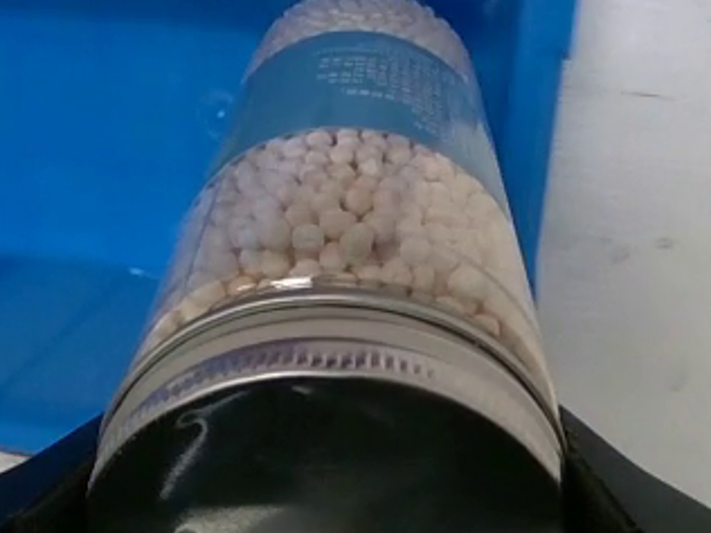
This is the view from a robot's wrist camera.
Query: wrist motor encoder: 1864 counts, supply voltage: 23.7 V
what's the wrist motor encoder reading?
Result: The wrist motor encoder reads 1864 counts.
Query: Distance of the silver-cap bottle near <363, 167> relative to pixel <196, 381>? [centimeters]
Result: Best guess: 4.9 cm.
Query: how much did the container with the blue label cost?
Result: The photo doesn't show its price, so I can't tell.
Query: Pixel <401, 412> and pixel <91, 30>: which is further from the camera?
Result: Pixel <91, 30> is further away.
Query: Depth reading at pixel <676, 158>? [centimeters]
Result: It's roughly 29.6 cm from the lens.
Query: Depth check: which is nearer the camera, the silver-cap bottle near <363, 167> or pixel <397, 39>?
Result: The silver-cap bottle near <363, 167>, by the look of it.
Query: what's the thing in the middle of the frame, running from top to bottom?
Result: a clear jar of small pale balls
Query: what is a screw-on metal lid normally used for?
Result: sealing a jar or bottle
